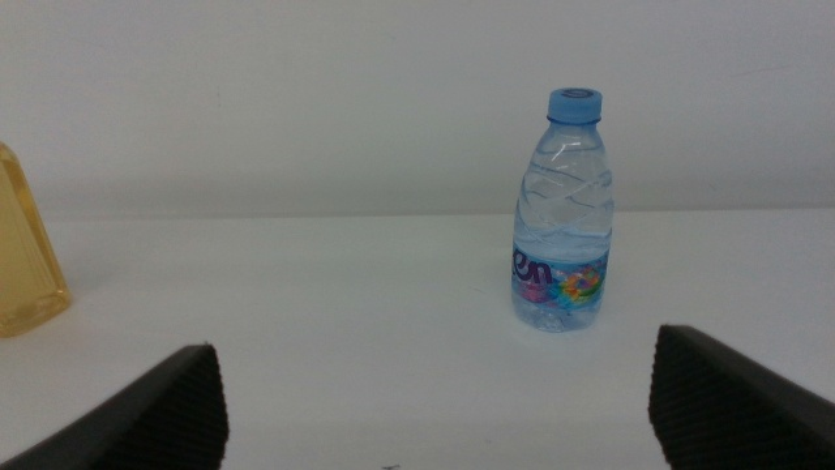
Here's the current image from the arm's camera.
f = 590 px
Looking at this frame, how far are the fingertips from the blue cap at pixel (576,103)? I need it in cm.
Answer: It's 27.8 cm.
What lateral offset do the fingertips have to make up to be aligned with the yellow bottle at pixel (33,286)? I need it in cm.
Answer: For the yellow bottle at pixel (33,286): 30.0 cm left.
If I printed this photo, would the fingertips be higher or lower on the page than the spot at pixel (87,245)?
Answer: In the photo, the fingertips appear lower than the spot at pixel (87,245).
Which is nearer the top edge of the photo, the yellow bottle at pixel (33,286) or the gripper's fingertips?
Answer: The yellow bottle at pixel (33,286) is nearer the top of the photo than the gripper's fingertips.
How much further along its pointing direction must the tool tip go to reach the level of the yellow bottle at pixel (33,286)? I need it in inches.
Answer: The yellow bottle at pixel (33,286) is 12.1 in ahead.
